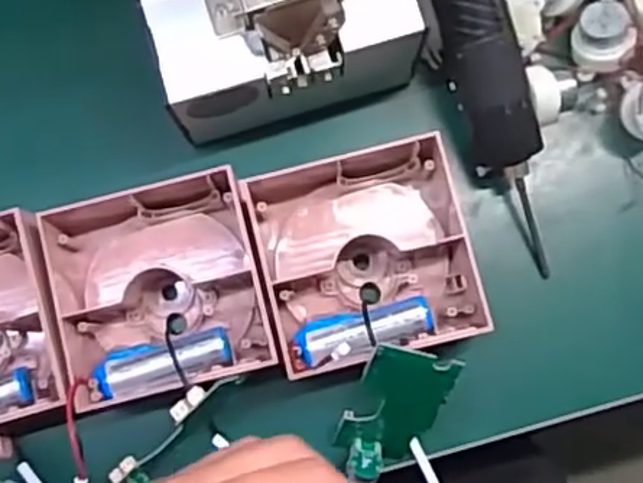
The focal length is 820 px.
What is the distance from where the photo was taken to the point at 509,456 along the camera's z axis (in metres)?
0.60

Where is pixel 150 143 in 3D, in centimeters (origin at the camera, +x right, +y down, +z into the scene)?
(-11.6, -6.7, 55.5)

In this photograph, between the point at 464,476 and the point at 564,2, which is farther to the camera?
the point at 464,476

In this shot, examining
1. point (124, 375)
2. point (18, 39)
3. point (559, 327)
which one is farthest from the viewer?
point (18, 39)

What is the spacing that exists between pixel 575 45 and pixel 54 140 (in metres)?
0.32

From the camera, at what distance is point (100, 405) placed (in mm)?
401

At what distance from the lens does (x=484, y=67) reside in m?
0.41

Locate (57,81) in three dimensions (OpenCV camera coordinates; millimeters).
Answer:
(-170, -102, 519)

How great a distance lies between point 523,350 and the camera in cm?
44.6

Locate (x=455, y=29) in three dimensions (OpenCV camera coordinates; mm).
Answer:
(66, -104, 406)

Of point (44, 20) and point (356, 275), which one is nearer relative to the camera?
point (356, 275)

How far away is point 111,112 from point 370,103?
183mm

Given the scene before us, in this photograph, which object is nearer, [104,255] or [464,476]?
[104,255]

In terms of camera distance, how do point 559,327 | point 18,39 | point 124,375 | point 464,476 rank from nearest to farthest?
point 124,375
point 559,327
point 18,39
point 464,476

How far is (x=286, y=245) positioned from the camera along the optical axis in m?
0.43

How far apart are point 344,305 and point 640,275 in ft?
0.55

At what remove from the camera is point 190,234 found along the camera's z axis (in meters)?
0.44

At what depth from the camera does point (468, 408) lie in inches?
17.32

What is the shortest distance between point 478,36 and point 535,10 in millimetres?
41

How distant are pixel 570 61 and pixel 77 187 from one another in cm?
31.5

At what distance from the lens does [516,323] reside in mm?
447

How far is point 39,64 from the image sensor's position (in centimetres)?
51.0

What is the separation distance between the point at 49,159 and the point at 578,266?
0.33 meters
